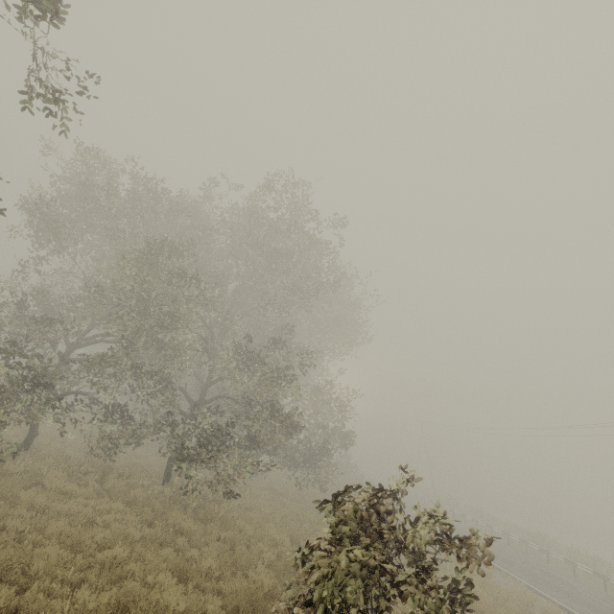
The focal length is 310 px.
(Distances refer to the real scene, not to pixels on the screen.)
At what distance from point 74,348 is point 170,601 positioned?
41.1ft

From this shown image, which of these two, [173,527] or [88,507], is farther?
[173,527]

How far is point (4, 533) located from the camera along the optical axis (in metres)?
7.03

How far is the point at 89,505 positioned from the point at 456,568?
11.2 meters

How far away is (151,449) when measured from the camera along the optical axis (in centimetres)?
2262

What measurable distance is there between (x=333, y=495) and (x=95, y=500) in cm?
965

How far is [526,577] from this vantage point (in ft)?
53.4

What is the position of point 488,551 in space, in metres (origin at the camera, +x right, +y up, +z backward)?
(3.00, -4.03, -5.06)

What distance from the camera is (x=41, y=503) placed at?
30.6ft

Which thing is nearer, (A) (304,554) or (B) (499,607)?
(A) (304,554)

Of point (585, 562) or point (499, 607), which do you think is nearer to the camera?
point (499, 607)

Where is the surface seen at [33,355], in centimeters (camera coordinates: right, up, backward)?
(-985, -174, -1104)

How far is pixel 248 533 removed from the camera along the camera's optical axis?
11.3m

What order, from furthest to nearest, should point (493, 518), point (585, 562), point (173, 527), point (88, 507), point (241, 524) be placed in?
point (493, 518)
point (585, 562)
point (241, 524)
point (173, 527)
point (88, 507)

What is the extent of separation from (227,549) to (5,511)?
610cm

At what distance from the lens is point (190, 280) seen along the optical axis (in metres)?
12.3

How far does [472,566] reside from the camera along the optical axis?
5008 millimetres

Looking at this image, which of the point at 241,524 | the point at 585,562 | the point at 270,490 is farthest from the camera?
the point at 585,562

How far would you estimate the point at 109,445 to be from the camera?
63.9 feet

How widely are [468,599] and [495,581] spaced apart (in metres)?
13.5

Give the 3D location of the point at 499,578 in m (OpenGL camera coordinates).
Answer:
(9.64, -13.63, -15.38)

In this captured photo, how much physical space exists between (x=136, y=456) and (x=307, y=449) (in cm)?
1068

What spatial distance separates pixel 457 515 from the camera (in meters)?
35.0
